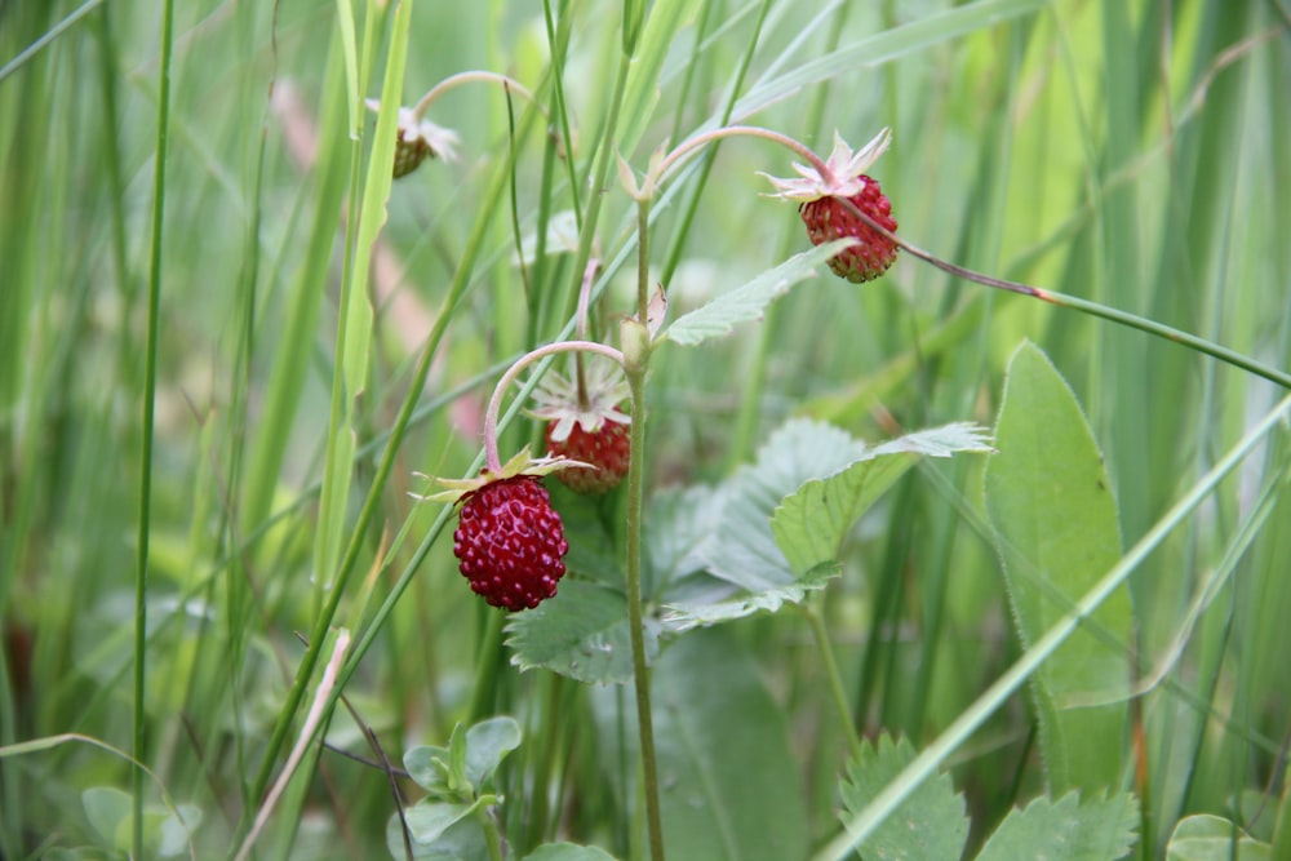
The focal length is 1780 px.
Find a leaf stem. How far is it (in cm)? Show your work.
Position in the image: (833, 678)
Edge pixels: (806, 604), (860, 760)
Apparent size = sqrt((860 - 806)**2 + (760 - 604)**2) = 165 px
Physical size ~ 2.0 cm
Depth = focal length * physical size / apparent size = 1780 * 2.0 / 165 = 21.6 cm
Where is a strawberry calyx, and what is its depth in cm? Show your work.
Position in the image: (498, 475)
Edge pixels: (412, 496), (590, 464)
Apparent size = sqrt((590 - 412)**2 + (496 - 464)**2) = 181 px
Physical size ~ 1.9 cm
Depth = focal length * physical size / apparent size = 1780 * 1.9 / 181 = 18.7 cm
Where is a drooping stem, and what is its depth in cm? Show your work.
Position in the image: (741, 132)
Edge pixels: (665, 155), (828, 165)
Apparent size = sqrt((828 - 665)**2 + (165 - 155)**2) = 163 px
Physical size ~ 1.7 cm
Depth = focal length * physical size / apparent size = 1780 * 1.7 / 163 = 18.6 cm
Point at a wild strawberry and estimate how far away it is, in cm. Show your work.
Position in the image: (841, 205)
Edge pixels: (834, 133), (870, 279)
Apparent size = sqrt((870 - 834)**2 + (279 - 133)**2) = 150 px
Physical size ~ 1.6 cm
Depth = focal length * physical size / apparent size = 1780 * 1.6 / 150 = 19.0 cm
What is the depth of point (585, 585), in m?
0.213
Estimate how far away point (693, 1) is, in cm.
20.8
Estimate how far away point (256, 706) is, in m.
0.251
